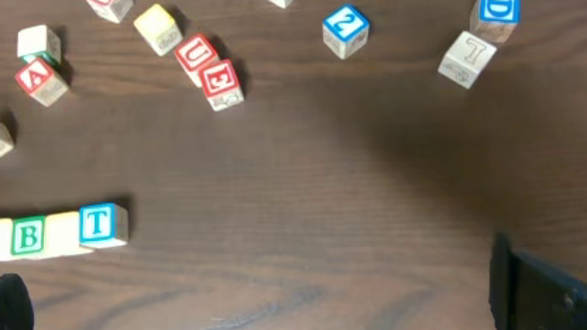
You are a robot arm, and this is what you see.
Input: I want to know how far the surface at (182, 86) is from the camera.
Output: about 42.5 centimeters
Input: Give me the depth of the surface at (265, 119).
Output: about 41.0 centimeters
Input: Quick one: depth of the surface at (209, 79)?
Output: about 39.0 centimeters
